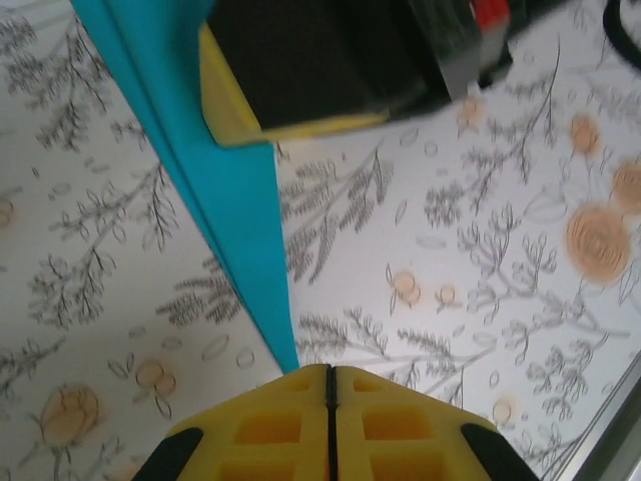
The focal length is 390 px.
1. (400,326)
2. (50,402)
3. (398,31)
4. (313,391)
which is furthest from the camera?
(400,326)

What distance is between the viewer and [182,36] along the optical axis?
14.9cm

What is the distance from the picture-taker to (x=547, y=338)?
6.92 inches

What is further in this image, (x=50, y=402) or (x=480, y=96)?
(x=480, y=96)

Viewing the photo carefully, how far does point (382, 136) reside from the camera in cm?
16.8

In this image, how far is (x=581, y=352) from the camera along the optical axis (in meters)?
0.18

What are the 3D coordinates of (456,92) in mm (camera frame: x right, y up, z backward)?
(37, 42, -110)

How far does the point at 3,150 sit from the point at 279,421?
133 mm

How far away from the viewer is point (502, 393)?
0.17 metres

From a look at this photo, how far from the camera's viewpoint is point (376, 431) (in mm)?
71

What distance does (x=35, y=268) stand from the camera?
128 millimetres

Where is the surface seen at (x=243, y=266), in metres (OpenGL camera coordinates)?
(-0.029, -0.009, -0.143)

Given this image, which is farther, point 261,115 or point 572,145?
point 572,145

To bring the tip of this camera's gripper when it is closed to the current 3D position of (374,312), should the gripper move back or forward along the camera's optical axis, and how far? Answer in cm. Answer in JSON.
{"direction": "forward", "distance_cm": 6.2}

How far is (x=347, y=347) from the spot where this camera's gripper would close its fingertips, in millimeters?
58

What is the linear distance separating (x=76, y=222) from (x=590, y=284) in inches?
8.74

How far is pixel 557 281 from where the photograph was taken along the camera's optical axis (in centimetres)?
18.2

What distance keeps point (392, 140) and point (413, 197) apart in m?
0.03

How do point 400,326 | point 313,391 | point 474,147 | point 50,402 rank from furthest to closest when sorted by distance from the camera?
point 474,147 → point 400,326 → point 50,402 → point 313,391

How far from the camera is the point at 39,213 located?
130 millimetres

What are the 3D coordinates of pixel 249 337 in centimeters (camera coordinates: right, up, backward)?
(-2.7, -3.5, -14.2)

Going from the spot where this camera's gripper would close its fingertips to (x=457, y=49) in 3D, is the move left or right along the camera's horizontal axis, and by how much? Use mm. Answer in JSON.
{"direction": "right", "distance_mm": 24}

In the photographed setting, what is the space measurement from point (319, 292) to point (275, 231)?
2.9 cm

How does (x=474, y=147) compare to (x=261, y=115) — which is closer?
(x=261, y=115)

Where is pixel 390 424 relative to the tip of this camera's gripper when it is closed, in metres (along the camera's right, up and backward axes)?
(0.010, 0.001, 0.023)

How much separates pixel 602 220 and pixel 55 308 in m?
0.24

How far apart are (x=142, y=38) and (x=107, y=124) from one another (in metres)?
0.04
